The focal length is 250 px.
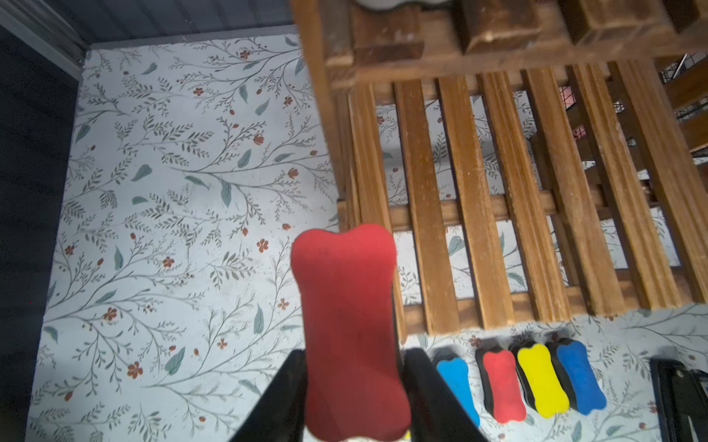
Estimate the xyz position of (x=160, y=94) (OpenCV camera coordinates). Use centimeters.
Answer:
(-30.2, -18.5, 38.7)

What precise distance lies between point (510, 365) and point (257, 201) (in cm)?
37.2

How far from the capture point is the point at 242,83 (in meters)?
0.39

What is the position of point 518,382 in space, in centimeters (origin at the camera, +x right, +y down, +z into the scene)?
(18.8, 17.3, 28.2)

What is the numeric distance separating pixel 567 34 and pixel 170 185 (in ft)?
1.42

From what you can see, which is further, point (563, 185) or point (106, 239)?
point (106, 239)

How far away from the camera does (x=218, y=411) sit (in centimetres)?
29.6

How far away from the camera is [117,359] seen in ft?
1.01

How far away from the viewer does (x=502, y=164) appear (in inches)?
7.87

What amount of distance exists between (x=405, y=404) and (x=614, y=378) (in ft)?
1.31

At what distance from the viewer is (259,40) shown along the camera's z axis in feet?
1.34

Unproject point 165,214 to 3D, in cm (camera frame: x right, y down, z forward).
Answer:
(-26.4, -0.8, 34.8)

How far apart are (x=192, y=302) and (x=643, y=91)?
0.51m

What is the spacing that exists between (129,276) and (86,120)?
0.24 m

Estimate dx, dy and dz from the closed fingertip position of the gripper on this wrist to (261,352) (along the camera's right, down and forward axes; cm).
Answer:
(-11.5, 10.3, 21.4)

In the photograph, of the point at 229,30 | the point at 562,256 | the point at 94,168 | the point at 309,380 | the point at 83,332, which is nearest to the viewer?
the point at 309,380

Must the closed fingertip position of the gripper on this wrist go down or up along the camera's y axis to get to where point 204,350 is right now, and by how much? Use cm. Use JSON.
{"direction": "down", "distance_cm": 10.1}

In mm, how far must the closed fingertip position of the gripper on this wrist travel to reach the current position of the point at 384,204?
116

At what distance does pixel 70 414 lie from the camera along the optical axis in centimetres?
29.6

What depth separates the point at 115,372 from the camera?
0.30m

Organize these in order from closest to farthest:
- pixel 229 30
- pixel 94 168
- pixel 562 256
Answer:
pixel 562 256, pixel 94 168, pixel 229 30

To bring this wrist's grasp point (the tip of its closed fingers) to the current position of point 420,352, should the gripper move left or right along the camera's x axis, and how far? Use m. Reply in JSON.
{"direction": "right", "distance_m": 0.024}

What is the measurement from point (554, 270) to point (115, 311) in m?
0.48

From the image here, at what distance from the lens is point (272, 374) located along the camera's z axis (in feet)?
1.00

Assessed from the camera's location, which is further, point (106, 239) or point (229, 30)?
point (229, 30)

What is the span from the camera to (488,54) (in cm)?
8.9

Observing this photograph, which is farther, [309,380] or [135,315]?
[135,315]
